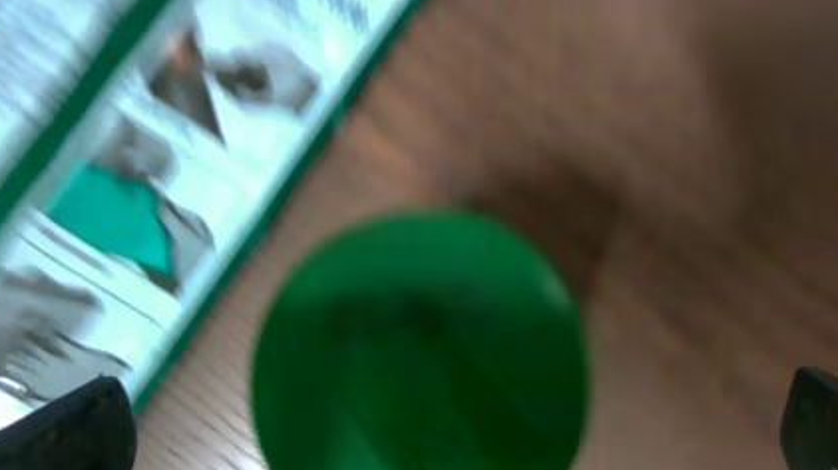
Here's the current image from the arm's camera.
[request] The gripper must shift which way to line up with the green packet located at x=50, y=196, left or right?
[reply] left
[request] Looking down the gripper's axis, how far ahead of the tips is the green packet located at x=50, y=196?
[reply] ~0.111m
